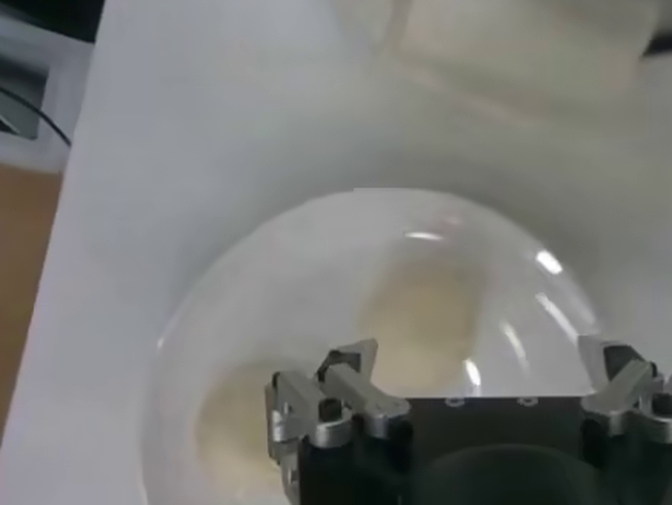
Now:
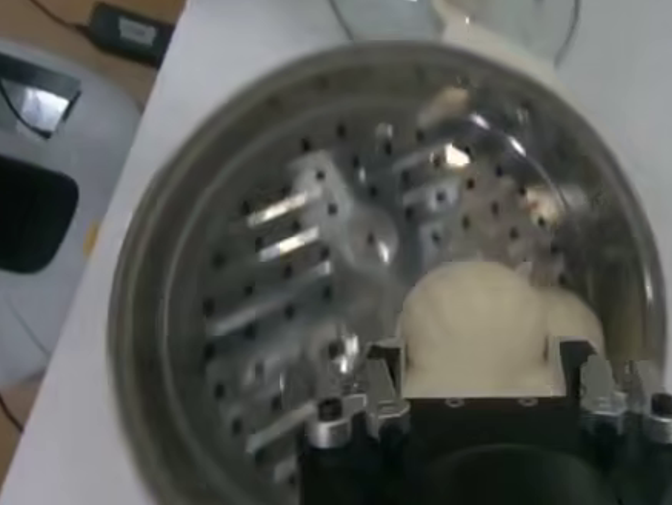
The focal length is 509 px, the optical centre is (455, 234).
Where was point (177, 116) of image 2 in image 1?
out of view
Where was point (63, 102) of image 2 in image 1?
out of view
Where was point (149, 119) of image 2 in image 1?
out of view
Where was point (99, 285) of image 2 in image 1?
out of view
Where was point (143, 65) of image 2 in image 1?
out of view
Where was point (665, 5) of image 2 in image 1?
out of view
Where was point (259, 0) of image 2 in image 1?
out of view
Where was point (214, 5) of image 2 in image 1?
out of view
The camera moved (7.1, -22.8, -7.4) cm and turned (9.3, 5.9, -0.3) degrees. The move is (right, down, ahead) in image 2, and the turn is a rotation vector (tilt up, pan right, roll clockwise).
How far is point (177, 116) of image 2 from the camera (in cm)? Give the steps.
Match in image 1: out of view, so can't triangulate
Estimated depth ≈ 44.9 cm
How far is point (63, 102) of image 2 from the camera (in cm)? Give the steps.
Match in image 1: out of view, so can't triangulate
Estimated depth ≈ 86.6 cm
